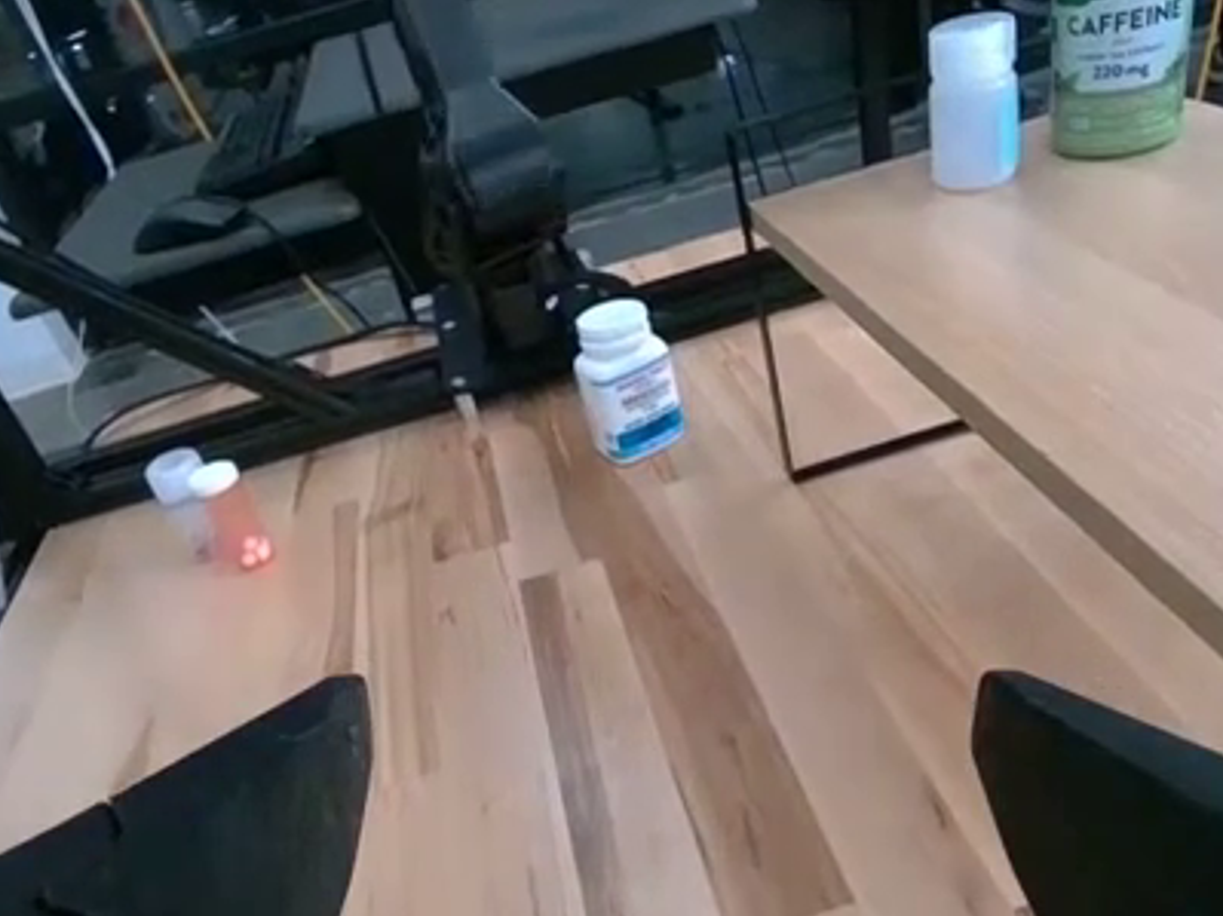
If we want the green-labelled bottle located at (x=1117, y=71) and the white bottle located at (x=629, y=381) less likely to touch, which way should the green-labelled bottle located at (x=1117, y=71) be nudged sideways in the picture, left or right?
A) left
B) right
Answer: B)
Suppose a caption reads 'the white bottle located at (x=629, y=381) appears on the right side of the green-labelled bottle located at (x=1117, y=71)'. Is the caption in error?
A) yes
B) no
Answer: A)
